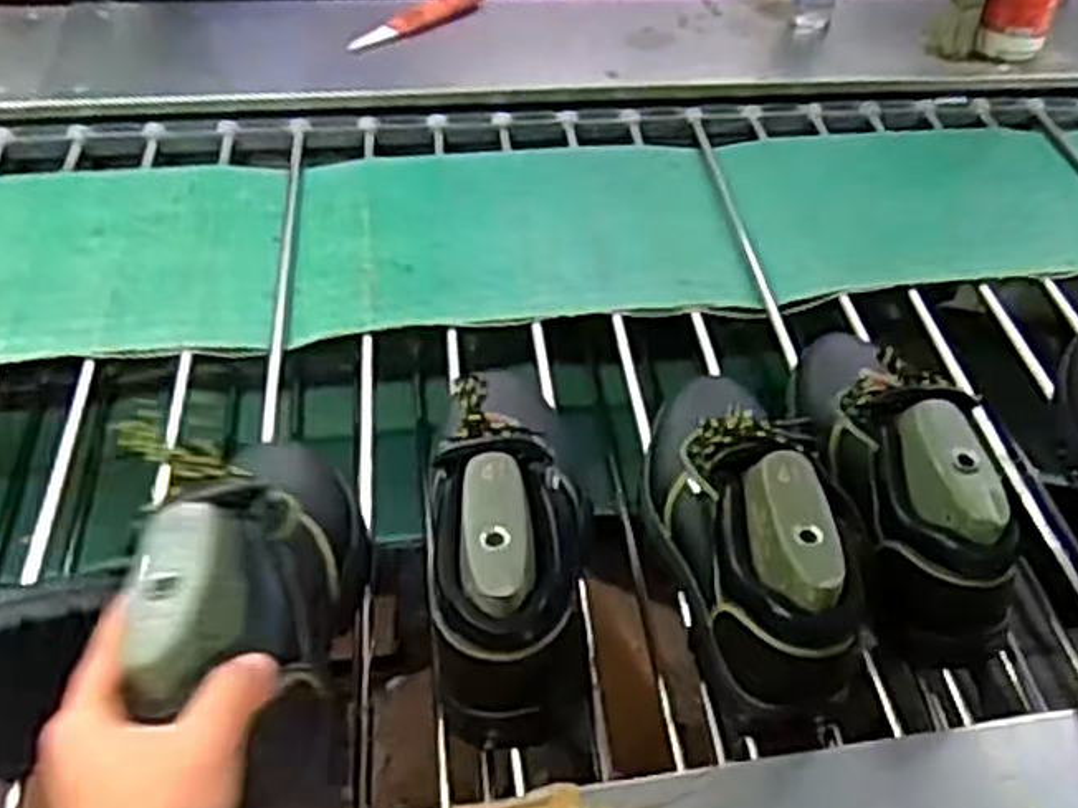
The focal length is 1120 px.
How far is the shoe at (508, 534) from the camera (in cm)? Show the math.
Edge pixels: (508, 369), (505, 749)
True size across the line of sight ≈ 24.8 cm
Size in the image = √((508 - 505)² + (749 - 369)²) = 380 px
Depth = focal length × true size / size in the image = 1120 × 24.8 / 380 = 73.1 cm
